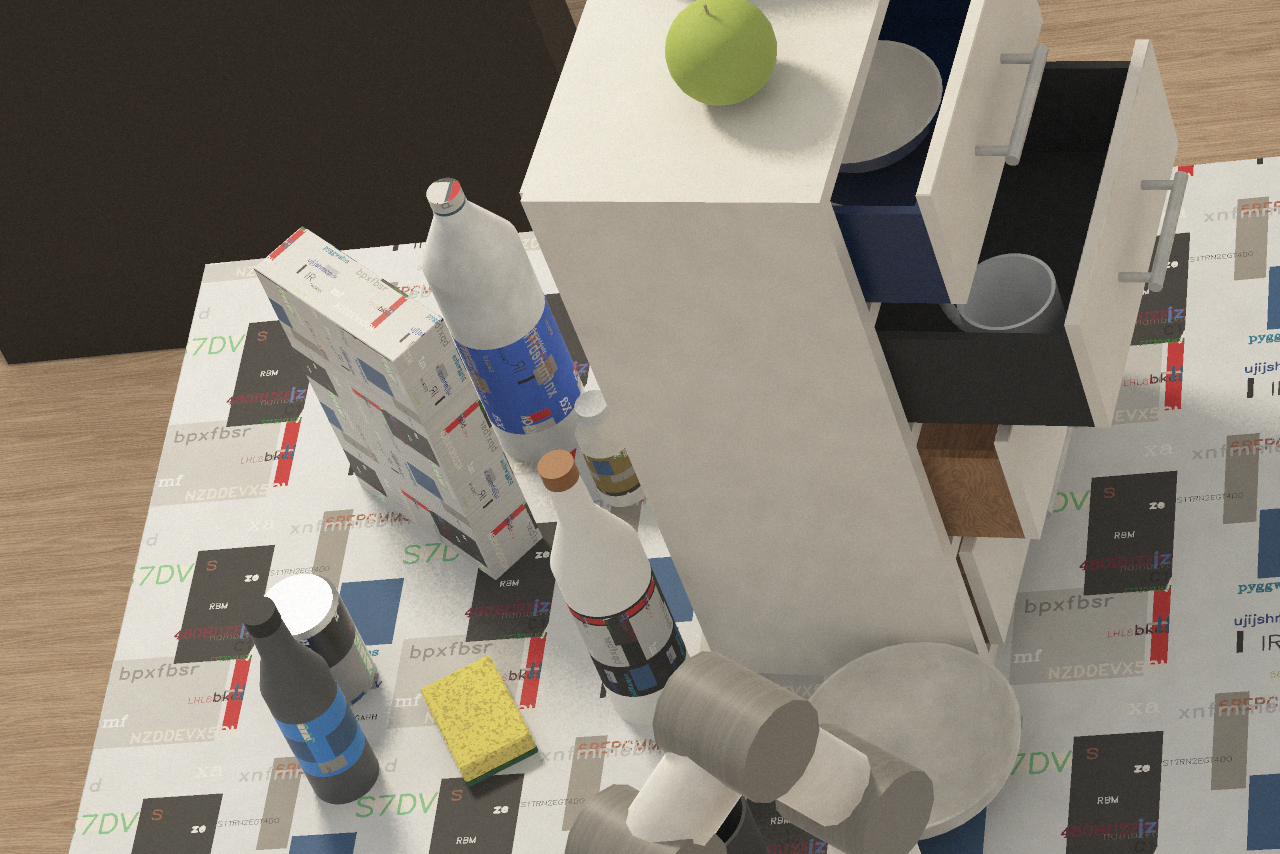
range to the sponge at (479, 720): 12.8 feet
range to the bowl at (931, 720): 12.5 feet
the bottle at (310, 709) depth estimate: 12.6 feet
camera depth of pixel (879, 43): 11.9 feet
